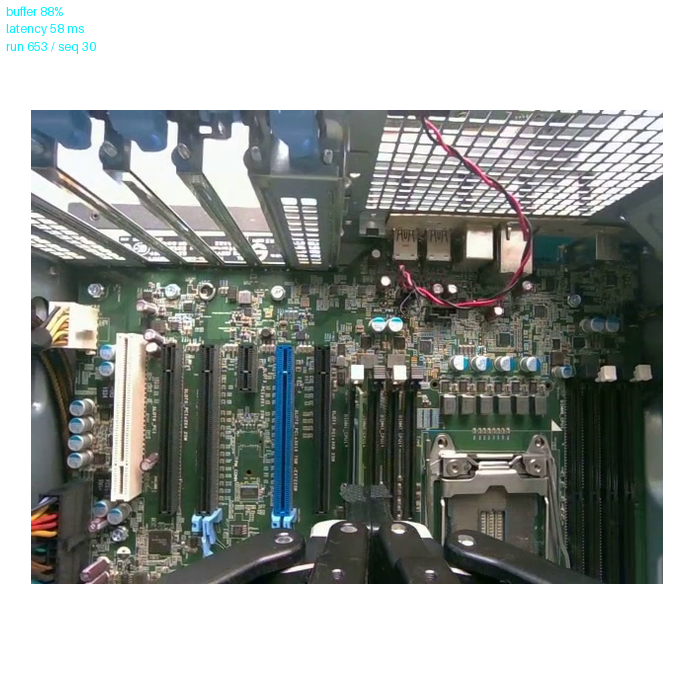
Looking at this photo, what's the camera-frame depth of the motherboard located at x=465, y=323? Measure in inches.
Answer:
Around 9 inches.
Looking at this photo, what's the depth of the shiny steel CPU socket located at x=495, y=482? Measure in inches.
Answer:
Around 8 inches.
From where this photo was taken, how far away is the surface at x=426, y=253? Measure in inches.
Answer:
Around 8 inches.
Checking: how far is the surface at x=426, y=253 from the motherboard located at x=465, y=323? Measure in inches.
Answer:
Around 2 inches.
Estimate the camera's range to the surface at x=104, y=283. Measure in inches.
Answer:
Around 8 inches.
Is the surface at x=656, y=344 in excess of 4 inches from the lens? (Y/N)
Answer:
Y.
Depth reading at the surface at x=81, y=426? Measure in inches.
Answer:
Around 8 inches.
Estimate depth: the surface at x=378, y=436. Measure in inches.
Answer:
Around 8 inches.
